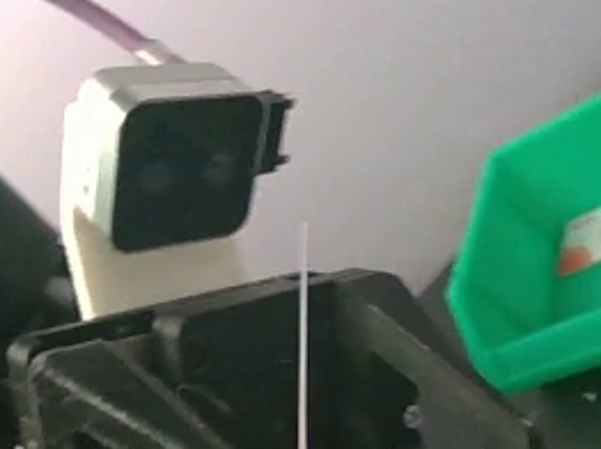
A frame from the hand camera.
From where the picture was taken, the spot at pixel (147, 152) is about 22 cm away.
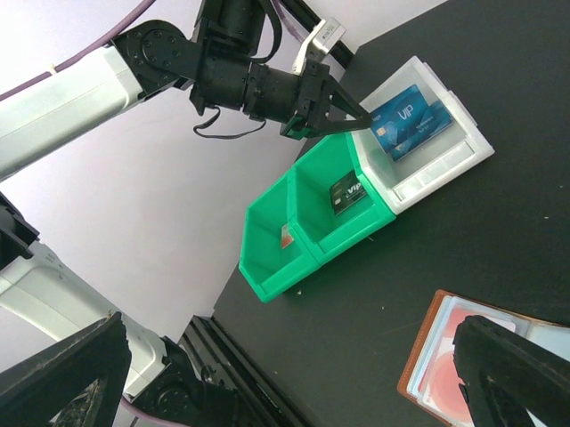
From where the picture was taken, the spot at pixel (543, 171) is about 33 cm away.
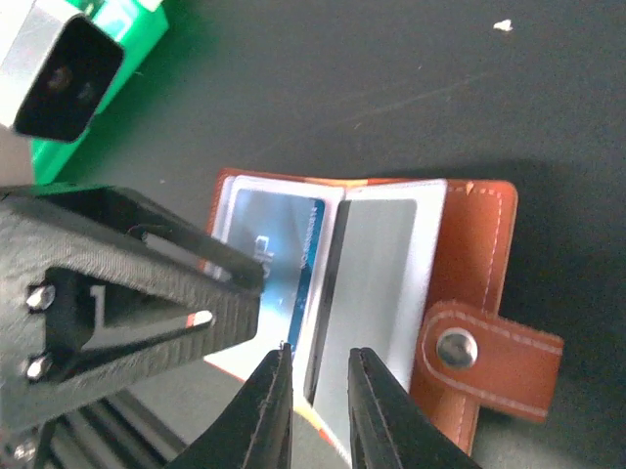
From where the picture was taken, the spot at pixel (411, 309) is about 11 cm away.
